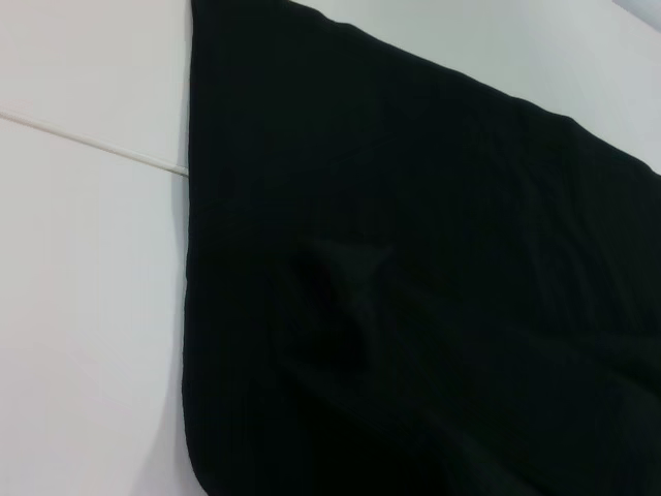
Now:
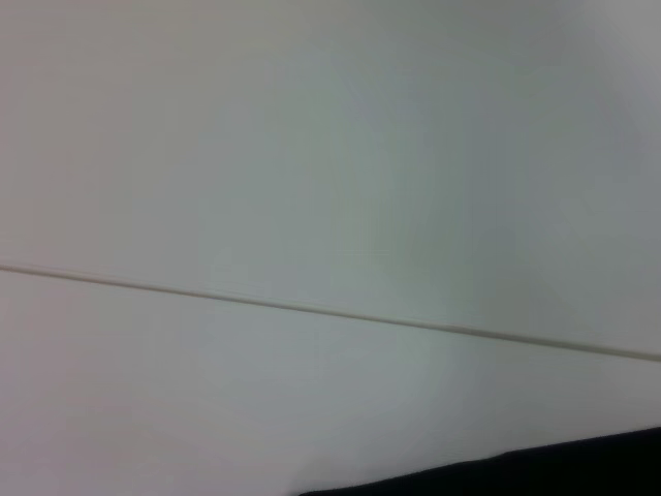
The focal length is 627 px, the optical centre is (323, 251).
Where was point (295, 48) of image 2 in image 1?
out of view
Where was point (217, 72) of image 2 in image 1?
out of view
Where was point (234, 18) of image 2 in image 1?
out of view
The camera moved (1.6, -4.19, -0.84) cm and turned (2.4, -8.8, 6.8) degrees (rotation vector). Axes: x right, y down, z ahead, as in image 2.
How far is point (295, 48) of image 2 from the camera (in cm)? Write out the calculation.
In image 1: out of view, so can't triangulate
Estimated depth ~ 46.3 cm
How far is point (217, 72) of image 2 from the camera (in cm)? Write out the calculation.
In image 1: out of view, so can't triangulate
Estimated depth ~ 41.3 cm
